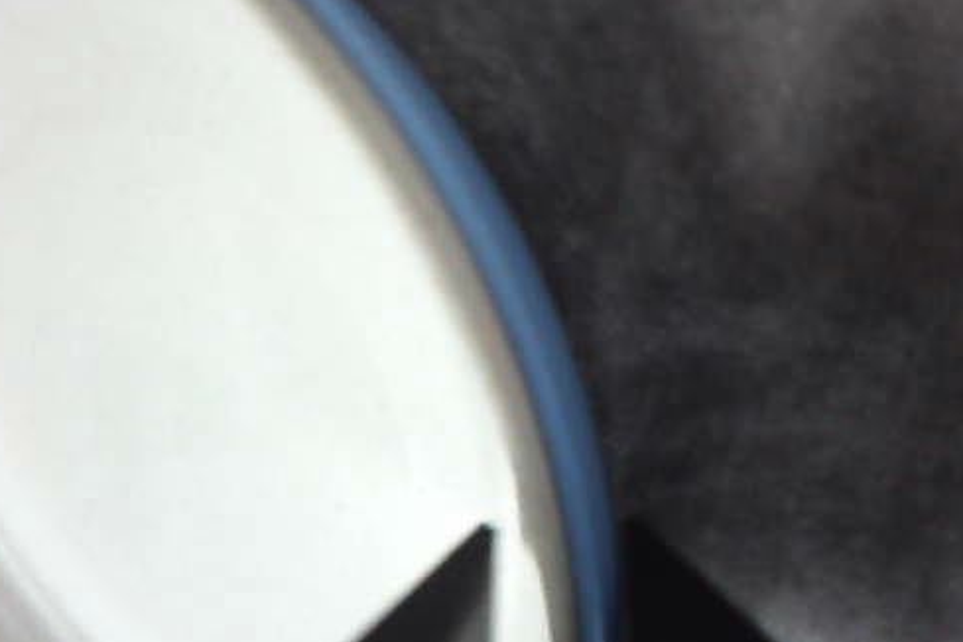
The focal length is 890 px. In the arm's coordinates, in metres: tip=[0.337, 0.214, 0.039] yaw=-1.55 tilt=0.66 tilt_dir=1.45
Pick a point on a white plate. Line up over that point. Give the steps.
White plate: pixel (168, 363)
Going straight down, the gripper lands at: (562, 551)
Error right in the image ~ -0.083 m
Error up in the image ~ 0.013 m
Image right, in the arm's axes = (cos(yaw), sin(yaw)) = (cos(-1.55), sin(-1.55)) = (0.021, -1.000)
Image up, in the arm's axes = (-sin(yaw), cos(yaw)) = (1.000, 0.021)
Move = error right * image right + error up * image up = -0.083 * (0.021, -1.000) + 0.013 * (1.000, 0.021) = (0.011, 0.083) m
New position = tip + move = (0.337, 0.214) + (0.011, 0.083) = (0.348, 0.297) m
Length of the move = sqrt(0.011**2 + 0.083**2) = 0.084 m
Already lined up (within 0.02 m)? 0.084 >= 0.02, so no
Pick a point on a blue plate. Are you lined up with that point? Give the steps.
Blue plate: pixel (540, 351)
Going straight down, the gripper lands at: (562, 551)
Error right in the image ~ -0.003 m
Error up in the image ~ 0.029 m
Image right, in the arm's axes = (cos(yaw), sin(yaw)) = (cos(-1.55), sin(-1.55)) = (0.021, -1.000)
Image up, in the arm's axes = (-sin(yaw), cos(yaw)) = (1.000, 0.021)
Move = error right * image right + error up * image up = -0.003 * (0.021, -1.000) + 0.029 * (1.000, 0.021) = (0.029, 0.004) m
New position = tip + move = (0.337, 0.214) + (0.029, 0.004) = (0.366, 0.218) m
Length of the move = sqrt(0.029**2 + 0.004**2) = 0.029 m
Lined up (within 0.02 m)? 0.029 >= 0.02, so no
